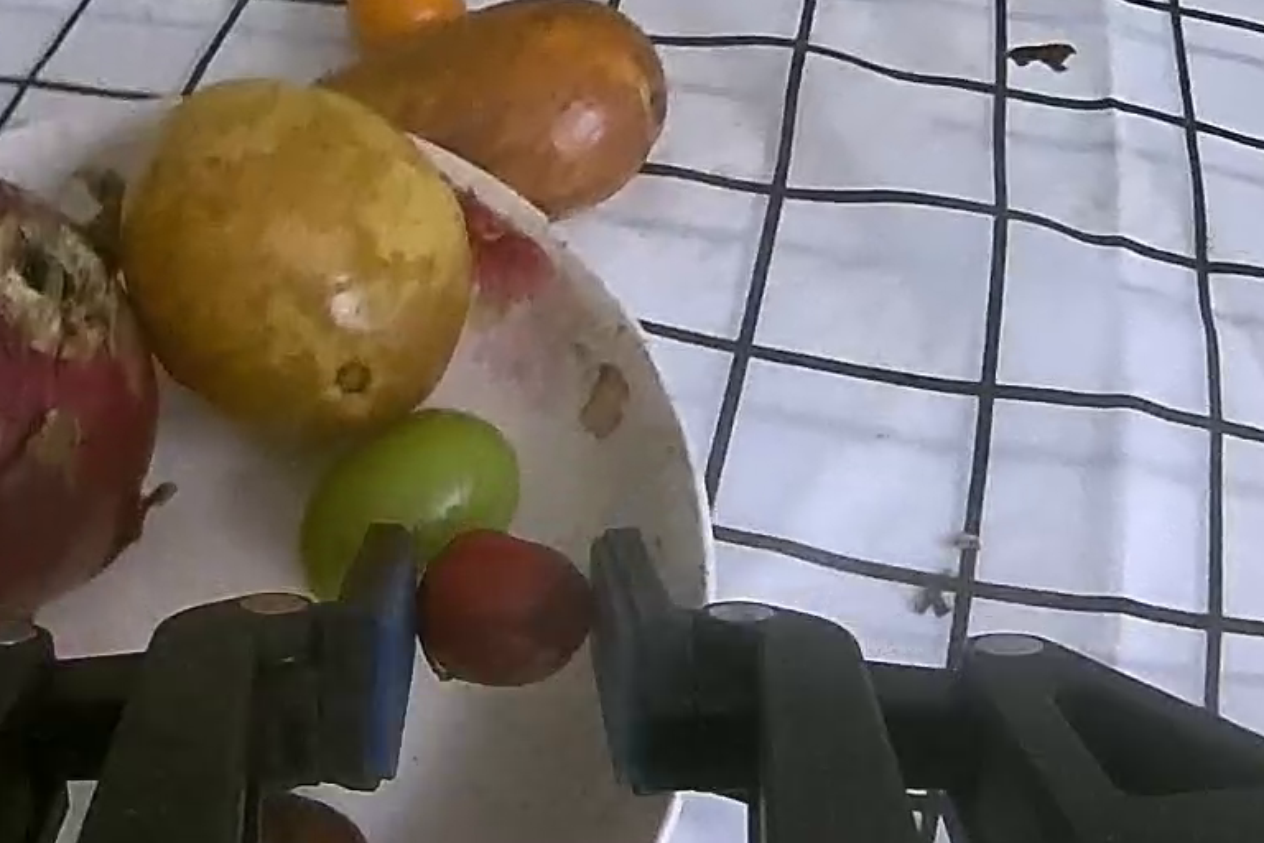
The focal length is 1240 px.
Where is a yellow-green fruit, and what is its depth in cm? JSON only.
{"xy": [295, 257], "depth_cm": 18.1}
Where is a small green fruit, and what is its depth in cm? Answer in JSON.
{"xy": [412, 489], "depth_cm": 18.5}
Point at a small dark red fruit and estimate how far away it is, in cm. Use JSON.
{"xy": [504, 605], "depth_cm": 12.1}
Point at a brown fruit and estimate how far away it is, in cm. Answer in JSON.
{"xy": [519, 97], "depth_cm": 22.8}
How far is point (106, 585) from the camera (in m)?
0.20
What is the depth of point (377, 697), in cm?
10.1
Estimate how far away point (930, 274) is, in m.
0.23
